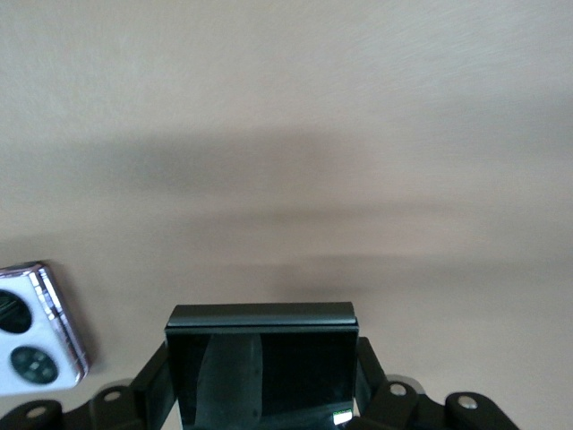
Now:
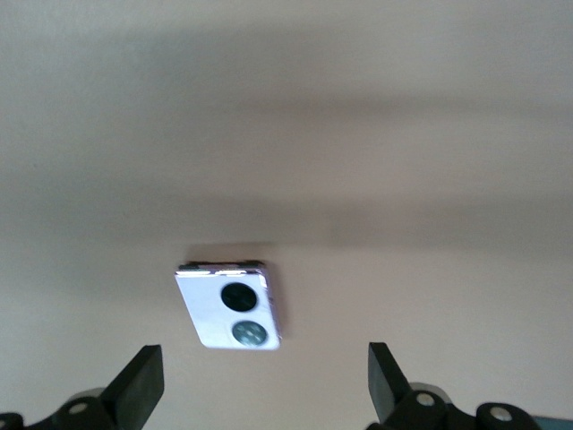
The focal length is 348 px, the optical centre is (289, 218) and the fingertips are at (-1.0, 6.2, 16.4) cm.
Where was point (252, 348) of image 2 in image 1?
[41, 388]
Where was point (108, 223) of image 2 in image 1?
out of view
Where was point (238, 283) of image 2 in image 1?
[2, 292]
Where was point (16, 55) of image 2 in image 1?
out of view
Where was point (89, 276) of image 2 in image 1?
out of view
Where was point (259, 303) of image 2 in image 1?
[34, 317]
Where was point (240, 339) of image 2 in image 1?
[23, 378]
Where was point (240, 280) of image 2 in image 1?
[2, 287]
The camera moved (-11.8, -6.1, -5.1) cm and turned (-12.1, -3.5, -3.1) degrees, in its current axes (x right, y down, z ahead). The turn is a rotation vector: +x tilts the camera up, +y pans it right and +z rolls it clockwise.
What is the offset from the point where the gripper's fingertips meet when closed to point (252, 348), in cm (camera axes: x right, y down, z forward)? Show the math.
Same point in image 1: (41, 388)
Lens distortion: small
Without the rotation = (41, 388) rotated by (12.1, 3.5, 3.1) degrees = (81, 288)
Disparity in x = 81 - 252 = -171 px
Pixels from centre = 81 - 289 = -208 px
Depth = (focal length * move right - pixels from centre * move ahead) / disparity = (348 * (-11.8) - (-208) * (-5.1)) / (-171) = (-4106.4 - 1060.8) / (-171) = -5167.2 / (-171) = 30.2 cm
Right of the camera = (x - centre x) * depth / focal length = (252 - 289) * 30.2 / 348 = -3.2 cm
Down from the camera = (y - centre y) * depth / focal length = (348 - 218) * 30.2 / 348 = 11.3 cm
From the fingertips = (right, down, depth) - fingertips = (-3.2, 11.3, 30.2) - (-1.0, 6.2, 16.4) = (-2.2, 5.1, 13.8) cm
Would closing now pinch that exact spot? no
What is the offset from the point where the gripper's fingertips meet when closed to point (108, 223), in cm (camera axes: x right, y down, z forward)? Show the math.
Same point in image 1: out of view, so can't triangulate
Estimated depth: about 27.7 cm
Right of the camera = (x - centre x) * depth / focal length = (108 - 289) * 27.7 / 348 = -14.4 cm
Down from the camera = (y - centre y) * depth / focal length = (223 - 218) * 27.7 / 348 = 0.4 cm
From the fingertips = (right, down, depth) - fingertips = (-14.4, 0.4, 27.7) - (-1.0, 6.2, 16.4) = (-13.4, -5.8, 11.3) cm
Would closing now pinch that exact spot? no
